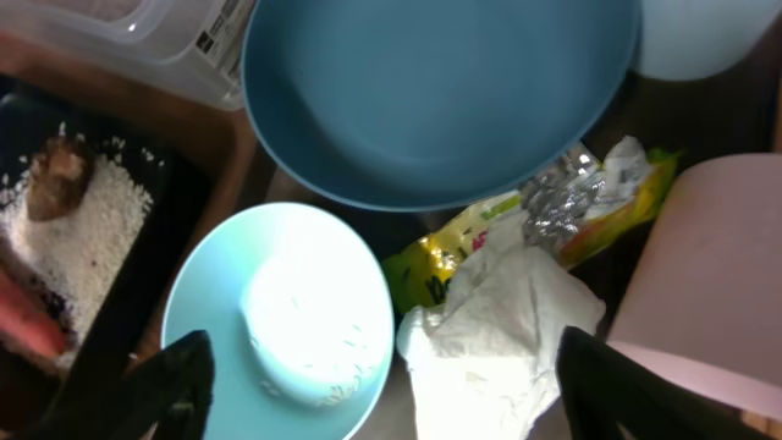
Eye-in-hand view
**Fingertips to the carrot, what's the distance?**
286 millimeters

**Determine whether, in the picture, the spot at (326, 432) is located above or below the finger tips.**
below

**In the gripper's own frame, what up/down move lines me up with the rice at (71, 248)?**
down: 66 millimeters

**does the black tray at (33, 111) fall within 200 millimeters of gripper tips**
no

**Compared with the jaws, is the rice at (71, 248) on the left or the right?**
left

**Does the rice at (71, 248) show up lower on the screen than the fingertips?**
no

